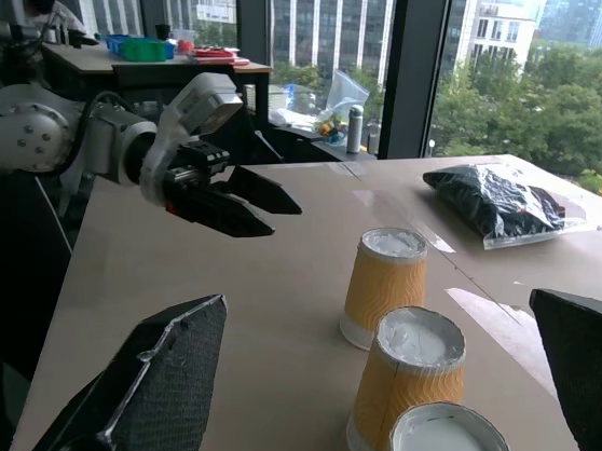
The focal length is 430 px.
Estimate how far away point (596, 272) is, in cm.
49.5
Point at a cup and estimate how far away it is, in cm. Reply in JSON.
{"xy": [386, 281], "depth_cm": 31.7}
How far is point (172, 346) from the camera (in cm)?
7.3
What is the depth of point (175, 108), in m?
0.32
